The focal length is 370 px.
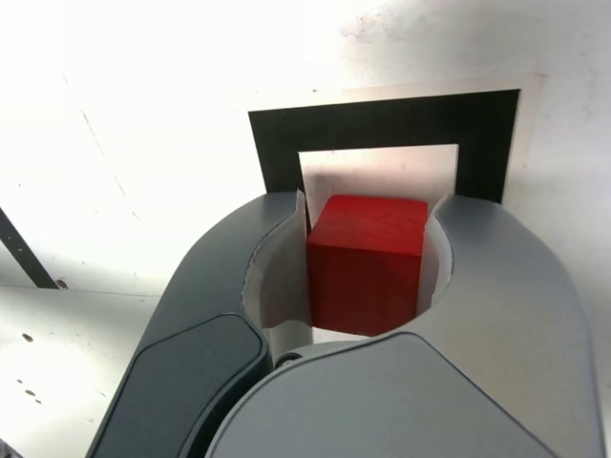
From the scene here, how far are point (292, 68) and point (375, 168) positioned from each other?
5.0cm

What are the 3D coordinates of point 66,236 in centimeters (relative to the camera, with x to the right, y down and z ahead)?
(-14.0, 0.4, 22.0)

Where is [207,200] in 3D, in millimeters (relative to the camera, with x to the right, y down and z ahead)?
(-46, -14, 180)

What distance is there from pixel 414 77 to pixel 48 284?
0.266 m

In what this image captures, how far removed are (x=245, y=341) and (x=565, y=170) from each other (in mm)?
131

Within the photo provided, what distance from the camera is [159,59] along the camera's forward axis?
0.144 metres

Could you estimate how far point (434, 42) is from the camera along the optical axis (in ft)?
0.394

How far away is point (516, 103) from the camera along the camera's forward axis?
12.5 cm

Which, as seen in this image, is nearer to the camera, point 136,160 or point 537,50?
point 537,50

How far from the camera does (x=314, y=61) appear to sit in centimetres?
13.2

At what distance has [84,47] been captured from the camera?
14.8cm

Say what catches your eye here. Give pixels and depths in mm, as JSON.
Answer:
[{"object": "red cube", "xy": [368, 262], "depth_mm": 122}]

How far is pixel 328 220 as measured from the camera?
13.9 cm

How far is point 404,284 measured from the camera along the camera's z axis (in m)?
0.120

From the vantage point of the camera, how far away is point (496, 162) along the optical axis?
0.452ft

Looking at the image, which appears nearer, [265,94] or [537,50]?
[537,50]

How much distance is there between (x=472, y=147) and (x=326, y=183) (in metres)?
0.058

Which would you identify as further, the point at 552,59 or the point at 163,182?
the point at 163,182
